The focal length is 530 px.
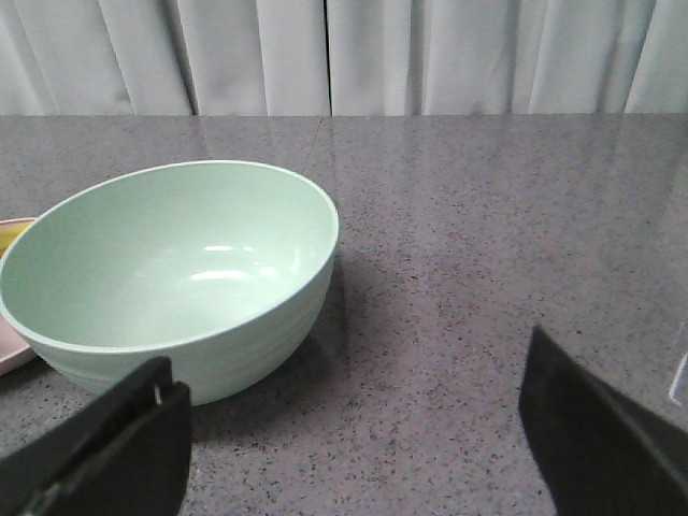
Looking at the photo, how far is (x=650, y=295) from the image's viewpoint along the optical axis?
399 mm

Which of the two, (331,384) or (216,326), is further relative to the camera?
(216,326)

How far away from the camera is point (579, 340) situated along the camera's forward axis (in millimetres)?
364

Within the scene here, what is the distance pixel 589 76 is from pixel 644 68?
2.46 inches

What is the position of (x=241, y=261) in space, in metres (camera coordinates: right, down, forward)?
(-0.077, 0.013, 0.412)

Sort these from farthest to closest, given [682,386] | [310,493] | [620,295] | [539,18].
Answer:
[539,18], [620,295], [682,386], [310,493]

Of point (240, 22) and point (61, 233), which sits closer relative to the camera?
point (61, 233)

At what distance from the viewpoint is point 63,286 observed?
0.345 m

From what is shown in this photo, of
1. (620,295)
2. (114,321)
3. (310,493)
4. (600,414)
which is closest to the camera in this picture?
(600,414)

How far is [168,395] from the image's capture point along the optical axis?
0.343 feet

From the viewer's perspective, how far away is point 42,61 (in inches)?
28.63

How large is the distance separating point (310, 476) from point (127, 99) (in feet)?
2.081

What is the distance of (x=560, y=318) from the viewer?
0.382m

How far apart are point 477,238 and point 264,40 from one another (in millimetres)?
397

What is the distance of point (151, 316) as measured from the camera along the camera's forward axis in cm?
38.1

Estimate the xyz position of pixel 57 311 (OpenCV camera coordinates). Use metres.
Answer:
(-0.175, 0.041, 0.331)

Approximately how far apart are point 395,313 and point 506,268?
10.8 centimetres

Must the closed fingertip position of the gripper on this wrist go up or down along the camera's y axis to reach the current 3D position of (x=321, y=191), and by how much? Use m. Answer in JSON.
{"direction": "up", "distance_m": 0.068}

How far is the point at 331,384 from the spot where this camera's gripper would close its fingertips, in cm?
23.3

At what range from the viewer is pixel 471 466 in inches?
11.46

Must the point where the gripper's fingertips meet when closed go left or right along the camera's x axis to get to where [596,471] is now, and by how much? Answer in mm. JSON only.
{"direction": "right", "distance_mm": 38}

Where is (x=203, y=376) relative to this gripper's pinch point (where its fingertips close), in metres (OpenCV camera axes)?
(-0.071, 0.034, 0.149)

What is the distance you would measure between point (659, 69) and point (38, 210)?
73.0 centimetres

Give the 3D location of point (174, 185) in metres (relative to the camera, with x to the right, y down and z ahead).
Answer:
(-0.125, -0.045, 0.400)

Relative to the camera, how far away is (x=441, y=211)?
0.511 m

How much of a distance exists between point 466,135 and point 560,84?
14.6 cm

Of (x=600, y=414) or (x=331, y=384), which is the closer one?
(x=600, y=414)
